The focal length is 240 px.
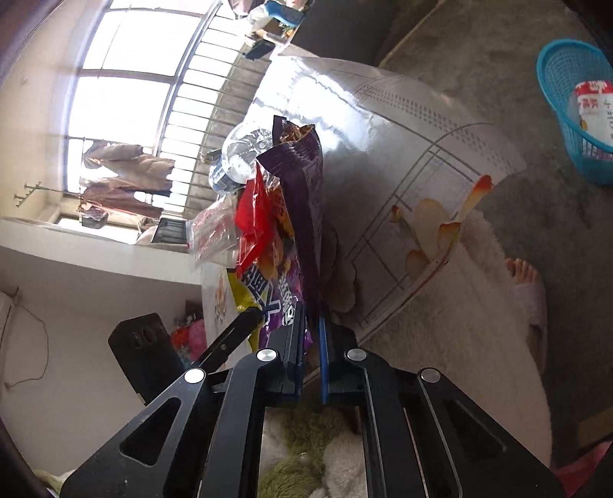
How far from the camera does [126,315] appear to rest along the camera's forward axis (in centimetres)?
121.5

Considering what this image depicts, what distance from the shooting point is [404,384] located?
70 millimetres

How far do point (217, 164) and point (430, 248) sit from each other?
0.29 metres

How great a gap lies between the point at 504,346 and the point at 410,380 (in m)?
0.09

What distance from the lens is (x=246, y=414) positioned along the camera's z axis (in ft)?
0.17

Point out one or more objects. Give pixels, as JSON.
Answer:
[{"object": "blue basket", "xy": [575, 111]}, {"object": "red wrapper", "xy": [251, 214]}]

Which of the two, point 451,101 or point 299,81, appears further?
point 299,81

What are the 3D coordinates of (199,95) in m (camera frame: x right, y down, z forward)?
(-1.088, -1.486, 1.664)

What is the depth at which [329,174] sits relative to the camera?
0.17 m

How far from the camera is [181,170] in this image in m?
2.10

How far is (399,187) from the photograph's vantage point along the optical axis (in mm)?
114

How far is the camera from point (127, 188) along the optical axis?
1.62m

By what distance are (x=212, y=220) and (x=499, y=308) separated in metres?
0.35

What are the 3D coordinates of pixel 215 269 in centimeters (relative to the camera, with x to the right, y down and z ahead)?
(-23.6, 4.0, 53.2)

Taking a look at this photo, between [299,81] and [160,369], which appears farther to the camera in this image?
[299,81]

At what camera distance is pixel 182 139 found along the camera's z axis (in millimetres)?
1885

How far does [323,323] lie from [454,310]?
9.6 cm

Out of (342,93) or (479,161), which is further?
(342,93)
